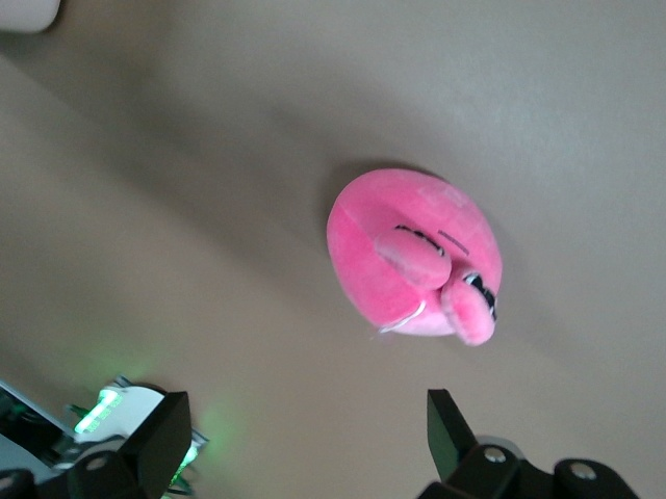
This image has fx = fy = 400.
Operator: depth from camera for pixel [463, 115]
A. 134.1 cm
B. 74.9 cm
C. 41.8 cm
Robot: C
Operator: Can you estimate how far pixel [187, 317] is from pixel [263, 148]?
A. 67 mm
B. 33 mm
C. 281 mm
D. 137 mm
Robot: C
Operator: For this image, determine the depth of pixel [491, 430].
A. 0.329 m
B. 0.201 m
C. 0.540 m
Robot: C
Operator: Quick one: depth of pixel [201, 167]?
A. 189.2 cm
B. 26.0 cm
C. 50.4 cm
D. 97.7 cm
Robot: C
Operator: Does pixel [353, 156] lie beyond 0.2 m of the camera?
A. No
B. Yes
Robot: B
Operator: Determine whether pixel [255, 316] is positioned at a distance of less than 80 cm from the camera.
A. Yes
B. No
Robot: A
